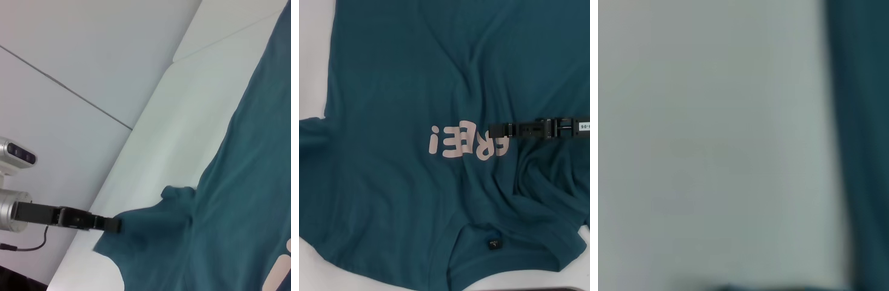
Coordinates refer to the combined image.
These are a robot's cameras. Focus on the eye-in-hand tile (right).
Which of the two, the surface at (617, 53) or the surface at (823, 123), is further from the camera? Answer in a sentence. The surface at (823, 123) is further.
Depth check: which is nearer the camera, the surface at (847, 34) or the surface at (645, 22)? Tell me briefly. The surface at (645, 22), by the look of it.
distance camera the surface at (768, 255)
Answer in a sentence. It's roughly 25.3 cm from the lens.
